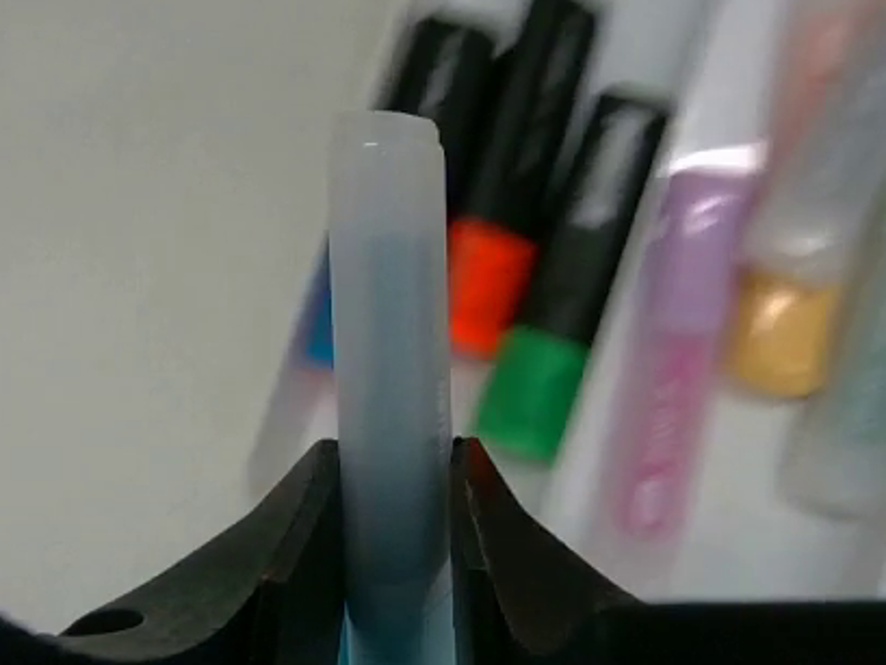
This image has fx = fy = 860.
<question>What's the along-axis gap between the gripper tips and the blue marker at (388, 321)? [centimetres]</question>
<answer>0.7 centimetres.</answer>
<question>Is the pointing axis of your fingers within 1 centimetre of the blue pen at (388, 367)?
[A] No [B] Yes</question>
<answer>[A] No</answer>
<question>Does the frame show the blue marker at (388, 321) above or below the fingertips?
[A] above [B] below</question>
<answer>[A] above</answer>
